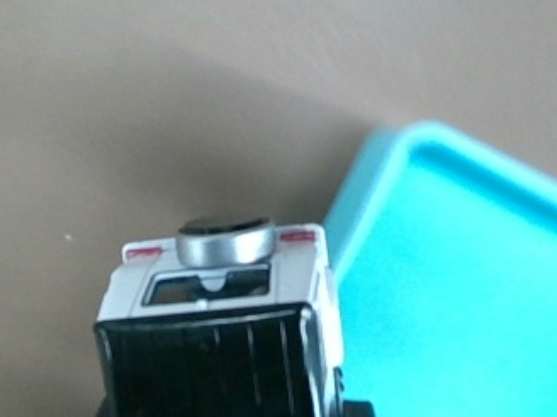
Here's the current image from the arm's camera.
the spot at (472, 395) minus the jeep at (221, 373) depth: 0.229 m
the spot at (131, 4) camera range: 0.309 m
the spot at (275, 7) distance to camera: 0.310 m
dist the spot at (442, 173) to the jeep at (221, 373): 0.226 m
